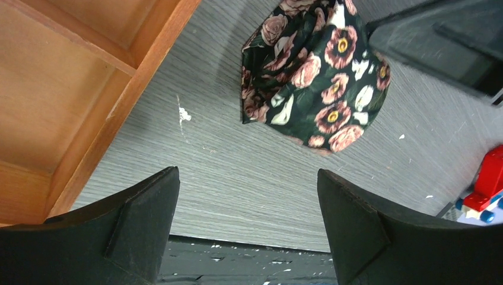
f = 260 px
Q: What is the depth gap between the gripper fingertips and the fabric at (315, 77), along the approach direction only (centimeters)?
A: 3.6 cm
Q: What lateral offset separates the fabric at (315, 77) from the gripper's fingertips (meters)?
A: Right: 0.038 m
